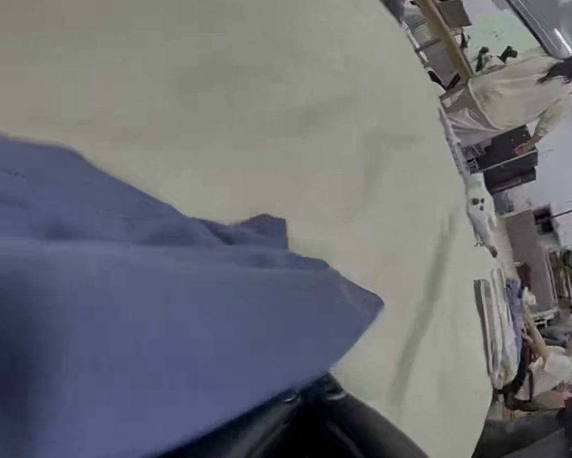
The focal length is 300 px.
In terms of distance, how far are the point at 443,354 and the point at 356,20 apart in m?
0.456

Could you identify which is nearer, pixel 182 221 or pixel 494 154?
pixel 182 221

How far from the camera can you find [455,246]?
1.194 ft

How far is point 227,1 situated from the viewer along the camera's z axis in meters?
0.166

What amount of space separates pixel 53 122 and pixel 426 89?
2.498 feet

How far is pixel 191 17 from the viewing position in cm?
13.8

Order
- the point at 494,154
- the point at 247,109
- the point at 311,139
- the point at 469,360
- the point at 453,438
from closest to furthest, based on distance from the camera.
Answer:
1. the point at 247,109
2. the point at 311,139
3. the point at 453,438
4. the point at 469,360
5. the point at 494,154

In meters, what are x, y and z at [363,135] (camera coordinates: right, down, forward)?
(0.065, -0.079, 0.243)

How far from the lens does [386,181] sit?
0.824ft

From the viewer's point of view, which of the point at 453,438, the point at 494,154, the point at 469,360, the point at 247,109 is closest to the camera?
the point at 247,109

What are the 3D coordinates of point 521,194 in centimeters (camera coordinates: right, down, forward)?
(462.2, -72.6, 478.0)

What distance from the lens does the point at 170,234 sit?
97 millimetres

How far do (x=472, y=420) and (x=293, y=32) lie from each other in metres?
0.458

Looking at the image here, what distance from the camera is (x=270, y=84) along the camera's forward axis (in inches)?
6.73

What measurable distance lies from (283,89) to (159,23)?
8.6 centimetres

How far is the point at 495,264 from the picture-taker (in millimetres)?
651

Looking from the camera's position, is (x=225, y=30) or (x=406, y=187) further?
(x=406, y=187)

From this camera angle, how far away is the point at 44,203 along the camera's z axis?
7.0 cm

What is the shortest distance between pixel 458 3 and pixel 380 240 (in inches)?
87.43

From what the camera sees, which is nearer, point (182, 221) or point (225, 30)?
point (182, 221)

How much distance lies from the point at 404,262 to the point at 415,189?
0.105 metres

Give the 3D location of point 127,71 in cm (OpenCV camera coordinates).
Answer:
(-6.6, -6.5, 10.4)

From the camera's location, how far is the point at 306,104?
19.4 centimetres
